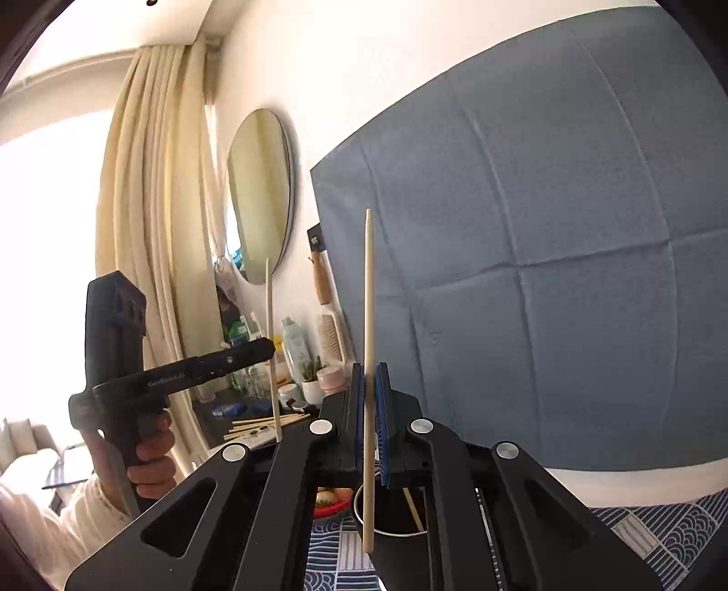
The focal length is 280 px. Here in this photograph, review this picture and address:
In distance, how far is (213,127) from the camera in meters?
1.092

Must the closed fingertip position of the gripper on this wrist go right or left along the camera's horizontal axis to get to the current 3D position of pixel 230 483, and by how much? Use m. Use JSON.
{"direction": "left", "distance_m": 0.034}

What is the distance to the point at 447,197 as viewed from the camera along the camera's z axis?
354 mm

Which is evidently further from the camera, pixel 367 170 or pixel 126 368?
pixel 367 170

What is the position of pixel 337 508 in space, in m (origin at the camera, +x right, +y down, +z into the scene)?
(-0.035, 0.274, 0.297)

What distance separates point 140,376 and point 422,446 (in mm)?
157

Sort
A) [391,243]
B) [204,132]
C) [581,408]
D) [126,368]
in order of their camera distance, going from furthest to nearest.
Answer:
[204,132] > [391,243] > [581,408] > [126,368]

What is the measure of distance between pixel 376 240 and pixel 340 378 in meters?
0.312

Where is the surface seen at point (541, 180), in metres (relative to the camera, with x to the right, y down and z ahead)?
(0.206, -0.141, 0.253)

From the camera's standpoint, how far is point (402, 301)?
0.458 m

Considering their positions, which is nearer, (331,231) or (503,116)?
(503,116)

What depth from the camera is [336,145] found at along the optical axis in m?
0.496

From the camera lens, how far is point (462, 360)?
1.282 ft

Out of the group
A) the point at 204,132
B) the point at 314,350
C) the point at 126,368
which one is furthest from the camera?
the point at 204,132

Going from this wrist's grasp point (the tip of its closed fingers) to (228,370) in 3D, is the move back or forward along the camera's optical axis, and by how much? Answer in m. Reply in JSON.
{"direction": "forward", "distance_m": 0.056}

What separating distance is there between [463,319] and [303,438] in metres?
0.344

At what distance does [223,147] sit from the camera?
99.5 centimetres

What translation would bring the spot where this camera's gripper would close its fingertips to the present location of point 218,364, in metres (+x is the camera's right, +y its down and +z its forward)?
(-0.104, 0.008, 0.048)

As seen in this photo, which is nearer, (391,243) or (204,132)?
(391,243)

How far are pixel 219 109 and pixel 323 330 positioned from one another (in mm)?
1261

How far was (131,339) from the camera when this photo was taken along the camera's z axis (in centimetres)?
17.0

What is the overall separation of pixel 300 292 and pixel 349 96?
1.578 ft

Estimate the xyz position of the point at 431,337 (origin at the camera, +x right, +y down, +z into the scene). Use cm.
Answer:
(10.6, 5.5, 42.9)

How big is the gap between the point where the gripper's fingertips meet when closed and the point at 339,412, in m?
0.041

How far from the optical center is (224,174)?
99.4 cm

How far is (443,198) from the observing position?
1.181ft

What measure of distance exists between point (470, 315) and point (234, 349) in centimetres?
30.0
